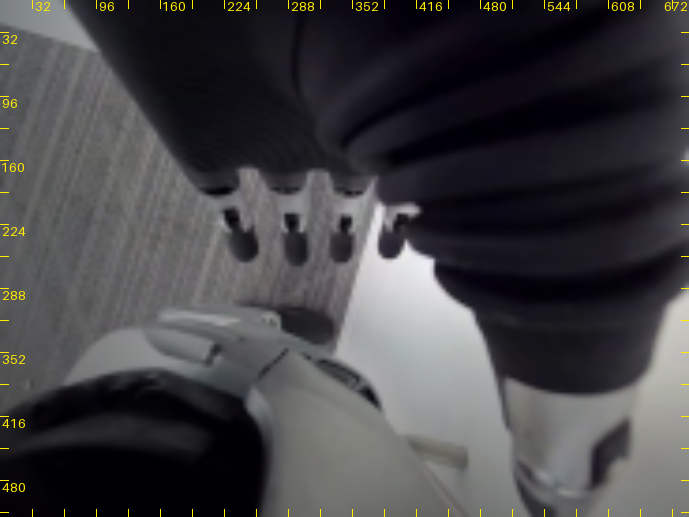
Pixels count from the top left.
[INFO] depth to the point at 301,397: 83 mm
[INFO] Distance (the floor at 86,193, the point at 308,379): 666 mm
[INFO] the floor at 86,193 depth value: 559 mm
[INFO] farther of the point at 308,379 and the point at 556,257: the point at 308,379
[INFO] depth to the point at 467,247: 65 mm
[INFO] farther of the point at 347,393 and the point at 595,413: the point at 347,393
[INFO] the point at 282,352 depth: 97 mm
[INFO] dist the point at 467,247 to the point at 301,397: 55 mm
